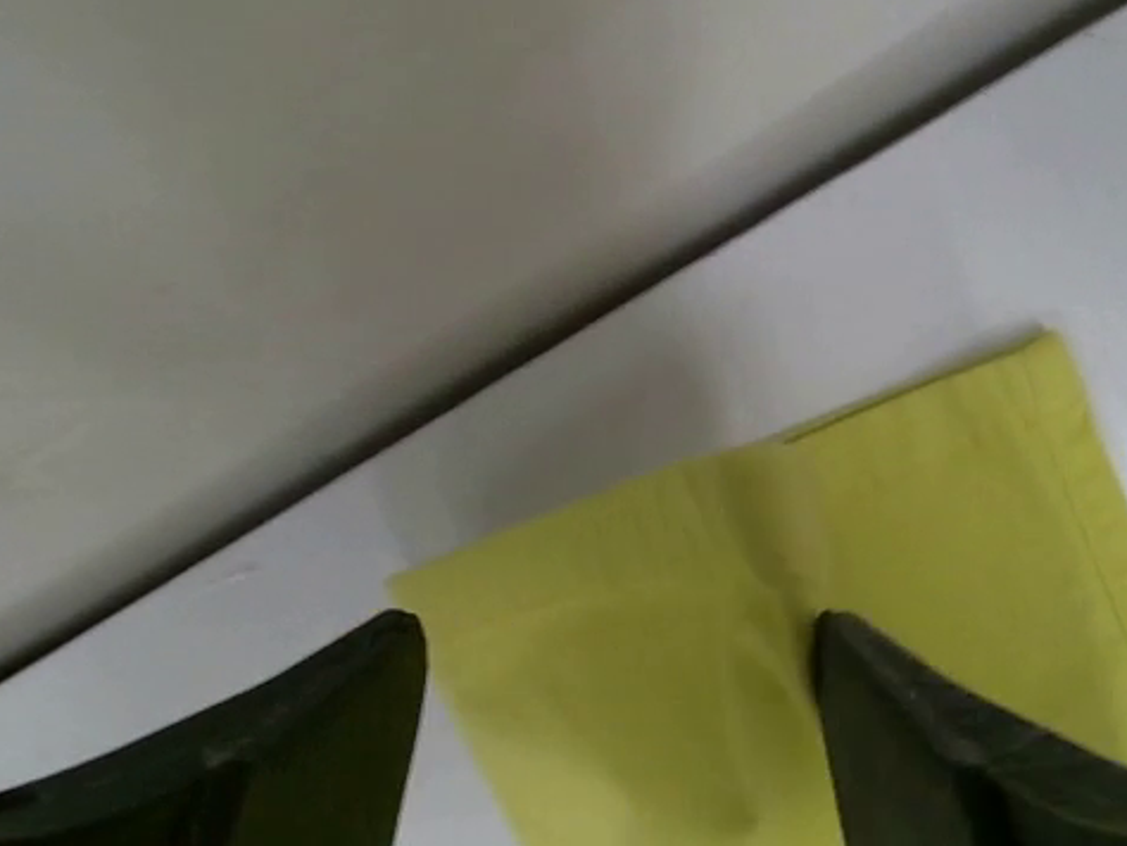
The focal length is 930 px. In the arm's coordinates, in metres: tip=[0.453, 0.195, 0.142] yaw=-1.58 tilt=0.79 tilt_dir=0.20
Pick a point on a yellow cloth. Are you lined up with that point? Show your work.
Yellow cloth: at (621, 642)
Where the gripper would land if it went straight down: (715, 536)
Error right in the picture ≈ -0.027 m
Error up in the picture ≈ -0.032 m
Picture right, in the arm's axes = (cos(yaw), sin(yaw)) = (cos(-1.58), sin(-1.58)) = (-0.009, -1.000)
Picture up, in the arm's axes = (-sin(yaw), cos(yaw)) = (1.000, -0.009)
Move = error right × picture right + error up × picture up = -0.027 × (-0.009, -1.000) + (-0.032) × (1.000, -0.009) = (-0.032, 0.027) m
Target = tip + move = (0.453, 0.195) + (-0.032, 0.027) = (0.421, 0.222) m
Distance to move = √((-0.032)² + 0.027²) = 0.042 m
Lined up (within 0.02 m)? 0.042 ≥ 0.02, so no
